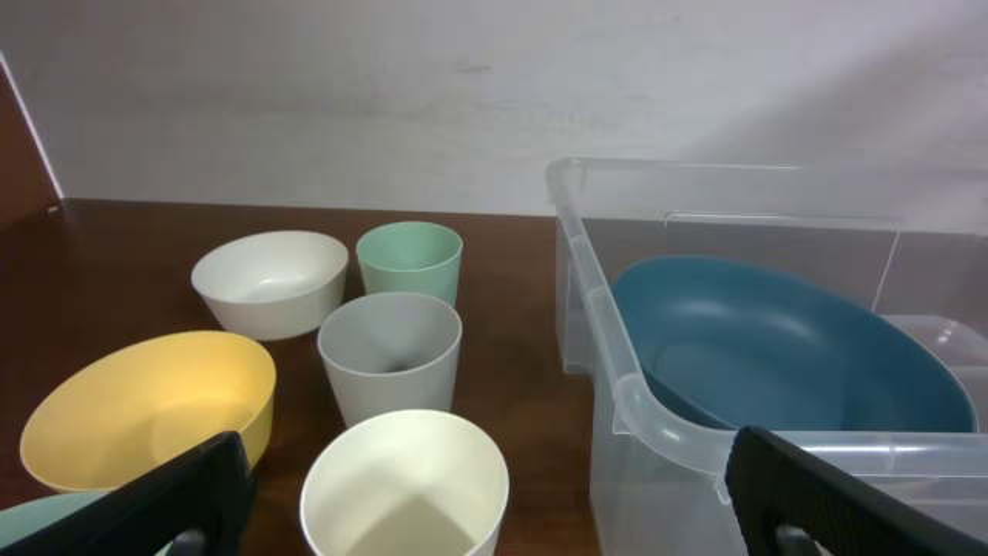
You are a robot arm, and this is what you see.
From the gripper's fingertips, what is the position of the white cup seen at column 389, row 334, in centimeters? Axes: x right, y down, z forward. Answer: (-6.5, 0.1, 21.7)
